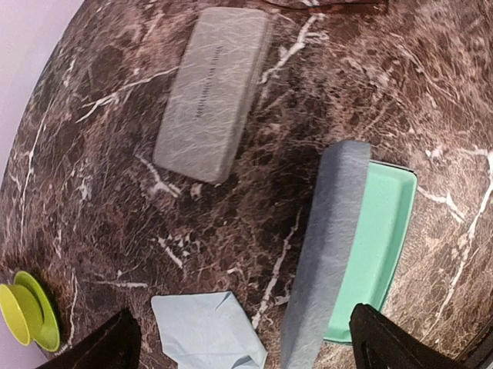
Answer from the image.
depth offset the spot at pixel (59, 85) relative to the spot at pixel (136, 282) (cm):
4.7
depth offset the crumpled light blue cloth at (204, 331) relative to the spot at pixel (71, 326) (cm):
-6.9
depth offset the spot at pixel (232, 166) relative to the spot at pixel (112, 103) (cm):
-4.4
